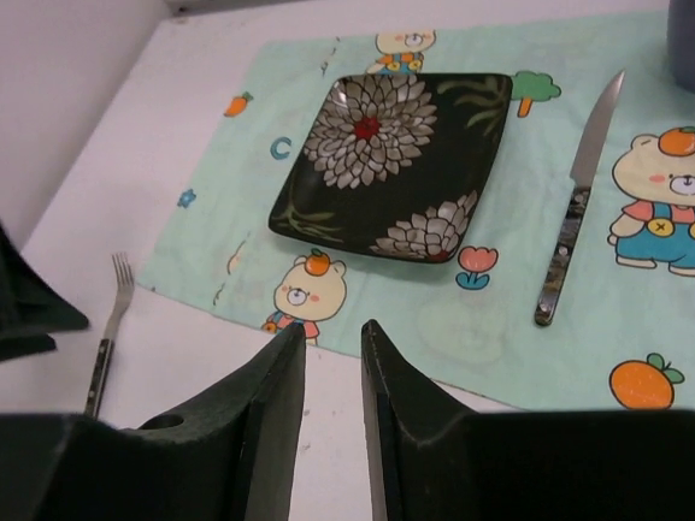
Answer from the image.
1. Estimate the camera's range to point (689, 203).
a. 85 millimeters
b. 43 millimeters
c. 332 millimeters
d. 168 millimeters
c.
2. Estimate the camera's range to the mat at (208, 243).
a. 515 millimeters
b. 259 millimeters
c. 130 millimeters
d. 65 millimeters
a.
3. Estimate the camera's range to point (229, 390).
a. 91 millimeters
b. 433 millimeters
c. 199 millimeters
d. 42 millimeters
a.
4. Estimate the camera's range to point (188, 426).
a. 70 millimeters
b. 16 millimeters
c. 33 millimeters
a.
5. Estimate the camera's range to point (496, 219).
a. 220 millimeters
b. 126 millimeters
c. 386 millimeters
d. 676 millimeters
c.
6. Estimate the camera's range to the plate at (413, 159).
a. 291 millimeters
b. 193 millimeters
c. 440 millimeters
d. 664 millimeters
c.
